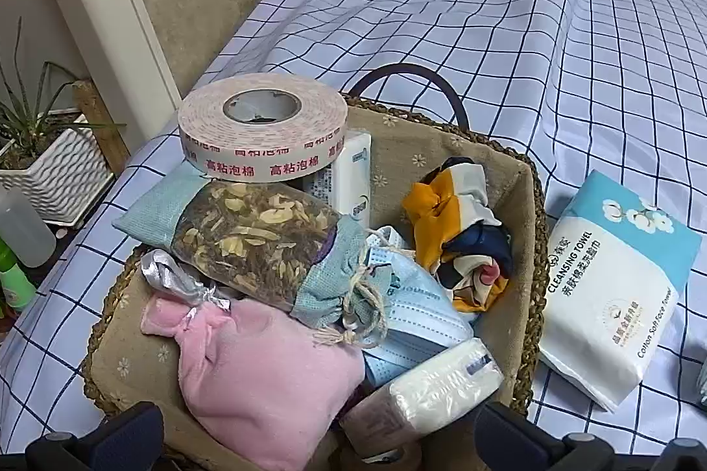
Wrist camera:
(1) From the camera's view, to catch the pink plush pouch @ 264,390 before it topples sideways into the white tissue pack @ 431,396, put the support on its right or left side?
Solution: Right.
(2) If a tape measure were stretched from the pink plush pouch @ 264,390 to the light blue face mask @ 423,323, which way would it unroll in the image, left or right?
Solution: Right.
